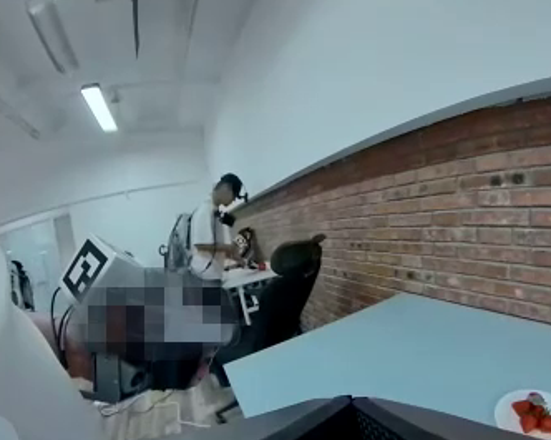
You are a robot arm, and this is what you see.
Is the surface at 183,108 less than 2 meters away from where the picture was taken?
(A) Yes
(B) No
B
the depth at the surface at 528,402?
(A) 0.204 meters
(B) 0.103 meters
A
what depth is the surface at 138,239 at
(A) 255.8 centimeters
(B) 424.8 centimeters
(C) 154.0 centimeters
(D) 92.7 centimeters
B
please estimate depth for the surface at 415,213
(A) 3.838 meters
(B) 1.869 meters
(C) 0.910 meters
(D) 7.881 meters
C
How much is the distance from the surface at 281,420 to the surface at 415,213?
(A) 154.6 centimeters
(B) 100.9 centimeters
B
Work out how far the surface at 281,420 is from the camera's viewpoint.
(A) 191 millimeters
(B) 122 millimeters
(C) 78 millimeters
C
